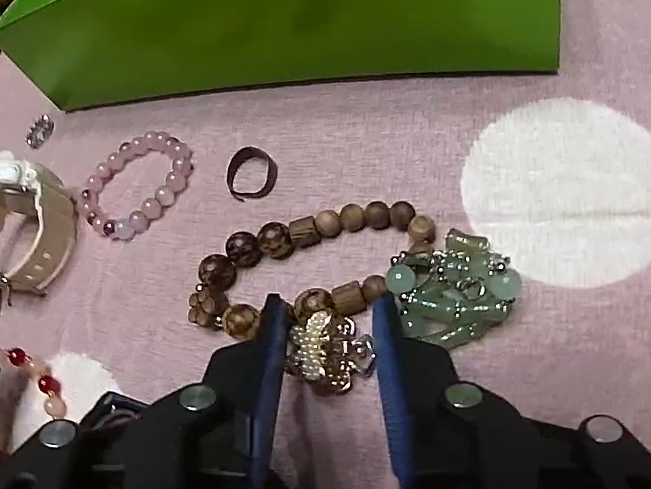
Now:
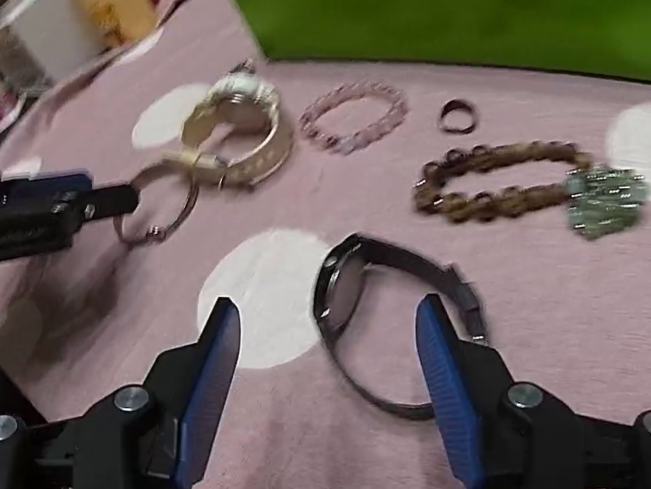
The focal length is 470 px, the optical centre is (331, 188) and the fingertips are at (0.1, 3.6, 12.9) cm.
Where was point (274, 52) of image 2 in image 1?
[68, 102]
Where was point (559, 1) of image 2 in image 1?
out of view
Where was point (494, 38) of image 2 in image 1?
[315, 41]
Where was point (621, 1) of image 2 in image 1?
out of view
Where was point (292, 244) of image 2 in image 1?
[81, 372]
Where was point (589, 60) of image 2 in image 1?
[442, 53]
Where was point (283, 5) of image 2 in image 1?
[63, 43]
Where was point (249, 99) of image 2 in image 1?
[17, 188]
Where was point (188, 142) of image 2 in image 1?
out of view
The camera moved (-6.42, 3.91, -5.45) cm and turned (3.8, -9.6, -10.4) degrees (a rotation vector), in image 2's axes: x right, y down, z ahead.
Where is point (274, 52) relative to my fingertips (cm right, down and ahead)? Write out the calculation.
In image 1: (68, 102)
Lens distortion: too large to triangulate
Depth by eye: about 32.3 cm
Right of the camera: about -4.0 cm
Down from the camera: about -9.7 cm
Offset = (right, down, depth) - fingertips = (-4.0, -9.7, 32.3) - (0.1, 3.6, 12.9) = (-4.1, -13.3, 19.4) cm
Between the fingers? no
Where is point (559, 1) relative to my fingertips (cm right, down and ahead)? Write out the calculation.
In image 1: out of view, so can't triangulate
Depth by eye: about 19.4 cm
Right of the camera: about 11.0 cm
Down from the camera: about -9.0 cm
Offset = (right, down, depth) - fingertips = (11.0, -9.0, 19.4) - (0.1, 3.6, 12.9) = (10.9, -12.6, 6.5) cm
Between the fingers? no
